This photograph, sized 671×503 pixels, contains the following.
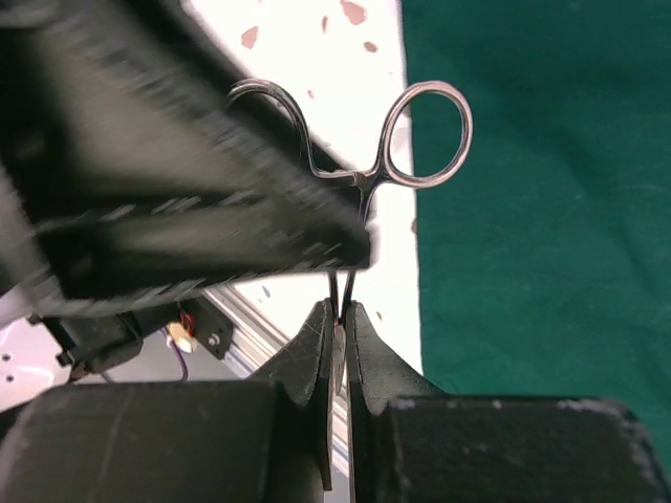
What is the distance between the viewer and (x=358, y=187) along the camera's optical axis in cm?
12.1

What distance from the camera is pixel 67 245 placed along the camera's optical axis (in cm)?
9.5

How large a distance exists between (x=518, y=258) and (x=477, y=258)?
0.024 m

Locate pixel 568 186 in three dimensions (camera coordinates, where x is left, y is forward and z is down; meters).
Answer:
(-0.115, 0.208, -0.037)

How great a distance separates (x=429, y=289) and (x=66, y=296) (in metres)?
0.225

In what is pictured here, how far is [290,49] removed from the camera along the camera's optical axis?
27.4cm

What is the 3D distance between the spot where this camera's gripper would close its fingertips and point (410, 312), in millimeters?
168

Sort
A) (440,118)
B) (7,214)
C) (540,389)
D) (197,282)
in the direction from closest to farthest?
(540,389), (7,214), (197,282), (440,118)

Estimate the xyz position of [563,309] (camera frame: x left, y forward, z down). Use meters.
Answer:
(-0.127, 0.236, 0.030)

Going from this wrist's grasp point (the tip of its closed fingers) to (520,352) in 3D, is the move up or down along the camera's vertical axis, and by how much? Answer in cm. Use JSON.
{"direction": "down", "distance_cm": 4.3}

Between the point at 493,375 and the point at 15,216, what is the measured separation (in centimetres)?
27.8

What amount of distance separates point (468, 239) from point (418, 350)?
108 mm

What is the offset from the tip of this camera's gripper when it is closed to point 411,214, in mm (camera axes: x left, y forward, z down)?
(-46, 124, -47)

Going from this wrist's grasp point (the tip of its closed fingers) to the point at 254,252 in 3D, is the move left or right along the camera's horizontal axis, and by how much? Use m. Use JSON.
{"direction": "left", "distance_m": 0.021}

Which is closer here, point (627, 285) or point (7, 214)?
point (7, 214)

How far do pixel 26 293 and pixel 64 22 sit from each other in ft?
0.185

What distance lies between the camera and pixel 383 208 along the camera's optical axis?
0.932 ft

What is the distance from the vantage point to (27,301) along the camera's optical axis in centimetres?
9.0

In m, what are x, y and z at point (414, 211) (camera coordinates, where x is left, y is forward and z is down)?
(-0.046, 0.271, -0.031)

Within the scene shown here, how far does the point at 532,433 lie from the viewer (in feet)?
0.102

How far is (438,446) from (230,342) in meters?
0.474

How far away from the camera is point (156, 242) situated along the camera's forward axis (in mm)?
98

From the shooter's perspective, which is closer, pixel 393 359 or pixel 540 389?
pixel 540 389

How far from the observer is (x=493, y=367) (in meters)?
0.281

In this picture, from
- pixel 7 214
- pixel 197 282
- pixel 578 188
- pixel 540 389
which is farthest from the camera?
pixel 578 188

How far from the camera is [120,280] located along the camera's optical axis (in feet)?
0.334
